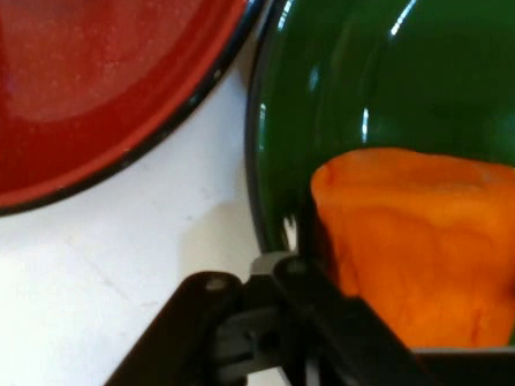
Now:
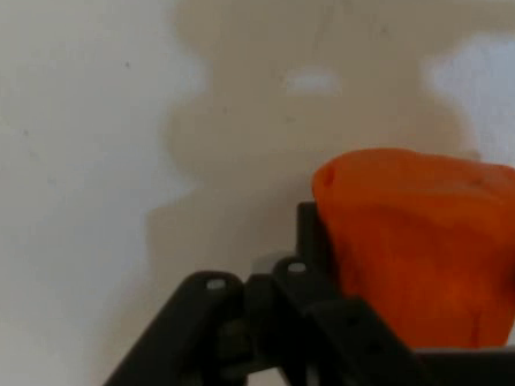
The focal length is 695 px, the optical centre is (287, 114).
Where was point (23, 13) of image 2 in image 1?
out of view
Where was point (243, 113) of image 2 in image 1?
out of view
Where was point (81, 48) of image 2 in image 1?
out of view
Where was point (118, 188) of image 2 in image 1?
out of view
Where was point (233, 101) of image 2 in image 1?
out of view
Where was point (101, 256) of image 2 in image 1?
out of view
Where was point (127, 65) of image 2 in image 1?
out of view
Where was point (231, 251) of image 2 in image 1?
out of view
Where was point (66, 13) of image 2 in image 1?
out of view
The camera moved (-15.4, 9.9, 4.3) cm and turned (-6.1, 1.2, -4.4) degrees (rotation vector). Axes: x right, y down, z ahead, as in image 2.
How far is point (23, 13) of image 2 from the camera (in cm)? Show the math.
Match in image 1: out of view, so can't triangulate
Estimated depth ~ 25.7 cm
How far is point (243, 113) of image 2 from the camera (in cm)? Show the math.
Match in image 1: out of view, so can't triangulate
Estimated depth ~ 24.7 cm
